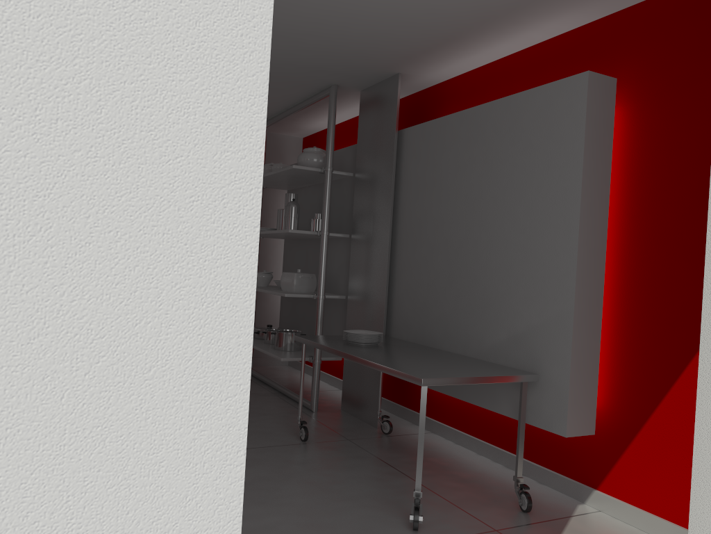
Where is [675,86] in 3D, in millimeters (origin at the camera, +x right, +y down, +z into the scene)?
(1524, -857, 2928)

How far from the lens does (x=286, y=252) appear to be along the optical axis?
6485mm

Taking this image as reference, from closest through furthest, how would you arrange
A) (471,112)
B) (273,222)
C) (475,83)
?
(471,112) < (475,83) < (273,222)

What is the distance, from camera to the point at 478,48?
391cm

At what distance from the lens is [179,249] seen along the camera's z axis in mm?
756

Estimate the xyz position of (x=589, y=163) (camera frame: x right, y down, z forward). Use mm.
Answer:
(1152, -508, 3036)

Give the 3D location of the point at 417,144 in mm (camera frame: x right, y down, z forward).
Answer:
(439, -865, 4346)

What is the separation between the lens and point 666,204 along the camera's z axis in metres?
2.94

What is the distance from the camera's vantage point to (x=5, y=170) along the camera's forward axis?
0.67m

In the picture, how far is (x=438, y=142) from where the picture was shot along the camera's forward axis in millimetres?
4122

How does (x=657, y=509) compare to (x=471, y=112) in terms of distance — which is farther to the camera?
(x=471, y=112)

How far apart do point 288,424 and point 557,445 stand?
1914 millimetres

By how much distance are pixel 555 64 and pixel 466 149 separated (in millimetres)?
706

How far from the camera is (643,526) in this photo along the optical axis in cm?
293

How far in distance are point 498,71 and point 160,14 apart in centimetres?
367

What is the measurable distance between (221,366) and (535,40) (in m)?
3.53

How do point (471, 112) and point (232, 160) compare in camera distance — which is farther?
point (471, 112)

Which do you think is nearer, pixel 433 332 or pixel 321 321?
pixel 433 332

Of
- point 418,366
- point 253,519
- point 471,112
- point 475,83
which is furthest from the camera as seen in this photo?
point 475,83

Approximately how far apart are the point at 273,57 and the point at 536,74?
179 cm

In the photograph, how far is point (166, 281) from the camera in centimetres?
75

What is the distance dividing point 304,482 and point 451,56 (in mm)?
2818

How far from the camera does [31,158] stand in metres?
0.68
